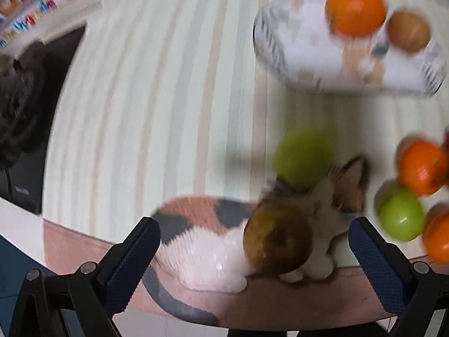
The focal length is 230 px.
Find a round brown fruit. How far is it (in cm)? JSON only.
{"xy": [277, 240], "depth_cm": 18.0}
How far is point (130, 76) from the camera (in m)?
0.29
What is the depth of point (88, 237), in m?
0.25
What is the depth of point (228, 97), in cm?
27.2
